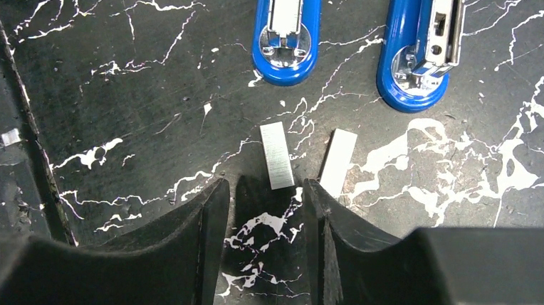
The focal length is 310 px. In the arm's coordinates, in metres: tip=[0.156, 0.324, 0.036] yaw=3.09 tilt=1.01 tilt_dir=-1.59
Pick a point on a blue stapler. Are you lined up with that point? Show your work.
Blue stapler: at (423, 31)
Where the gripper would land if it went straight down: (267, 185)
Offset right in the image: about 0.079 m
Offset up in the image: about 0.073 m
Image right, in the arm's axes = (cos(yaw), sin(yaw)) = (cos(3.09), sin(3.09)) = (-0.999, 0.052)
Image up, in the arm's axes = (-sin(yaw), cos(yaw)) = (-0.052, -0.999)
Move = offset right * image right + offset up * image up = 0.079 * (-0.999, 0.052) + 0.073 * (-0.052, -0.999) = (-0.083, -0.069) m
New position = tip + move = (0.156, 0.324) + (-0.083, -0.069) = (0.073, 0.255) m
Length of the move = sqrt((-0.083)^2 + (-0.069)^2) = 0.108 m
Lined up (within 0.02 m)? 0.108 >= 0.02, so no
